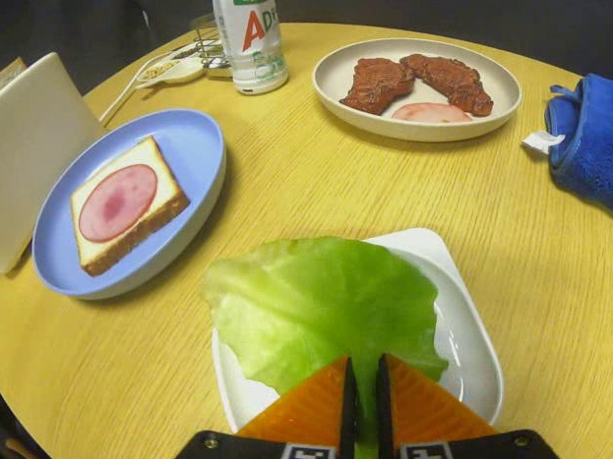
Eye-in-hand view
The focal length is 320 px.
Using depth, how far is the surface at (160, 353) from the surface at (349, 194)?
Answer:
224 mm
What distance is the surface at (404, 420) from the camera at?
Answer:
84 mm
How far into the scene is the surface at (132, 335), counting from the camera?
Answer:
229 mm
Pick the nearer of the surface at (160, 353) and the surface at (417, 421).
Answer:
the surface at (417, 421)
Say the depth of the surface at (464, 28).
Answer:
408 mm
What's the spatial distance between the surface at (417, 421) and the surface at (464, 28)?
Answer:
643 mm
